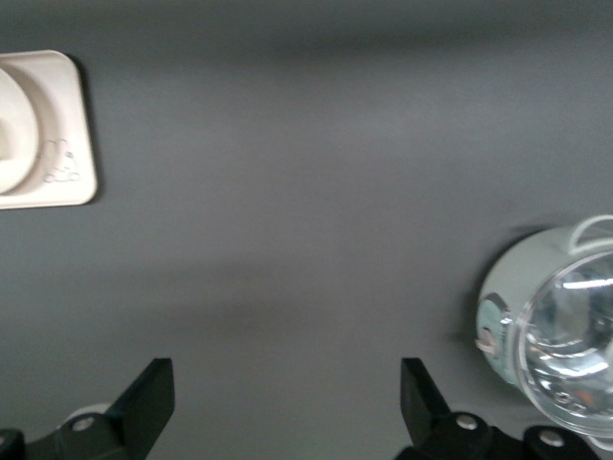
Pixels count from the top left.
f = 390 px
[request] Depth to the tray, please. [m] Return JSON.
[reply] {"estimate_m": 0.586}
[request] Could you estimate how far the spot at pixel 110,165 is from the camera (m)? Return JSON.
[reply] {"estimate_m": 0.584}
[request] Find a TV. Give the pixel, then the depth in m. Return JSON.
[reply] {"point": null, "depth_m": null}
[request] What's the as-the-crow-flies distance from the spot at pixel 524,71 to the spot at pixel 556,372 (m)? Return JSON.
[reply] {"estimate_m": 0.409}
